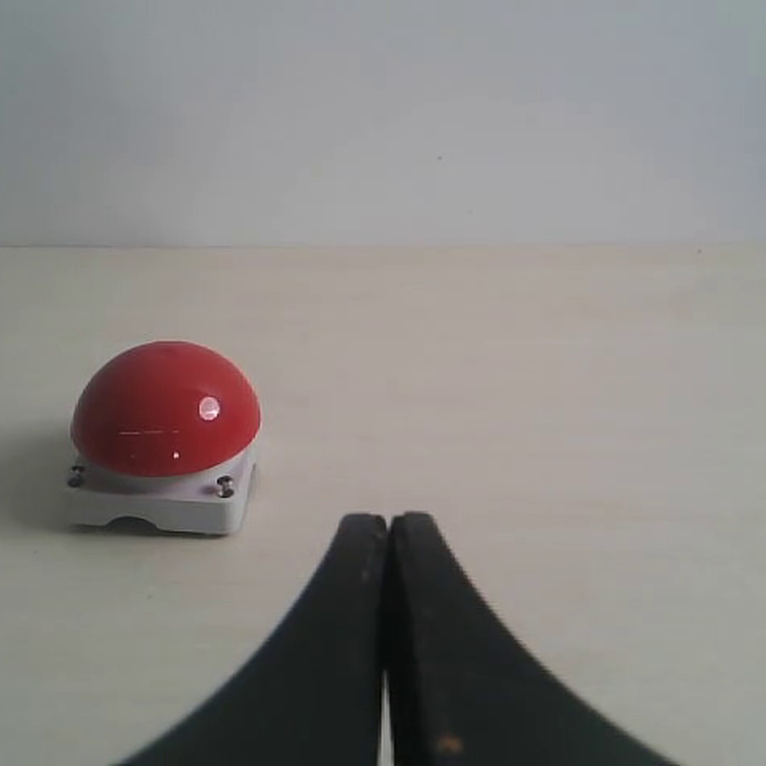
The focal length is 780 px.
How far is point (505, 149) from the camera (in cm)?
64.8
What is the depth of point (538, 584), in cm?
36.9
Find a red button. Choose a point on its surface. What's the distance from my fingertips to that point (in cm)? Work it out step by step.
Where the fingertips would meet: pixel (380, 561), depth ≈ 12.0 cm
Red button: pixel (168, 410), depth ≈ 35.5 cm
Forward = object depth − fingertip depth = 35.5 − 12.0 = 23.5 cm
Right of the fingertips ≈ -9.6 cm
Down from the fingertips ≈ -0.5 cm
Total distance = √(forward² + right² + down²) = √(23.5² + (-9.6)² + (-0.5)²) = 25.4 cm
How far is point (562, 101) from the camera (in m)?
0.626
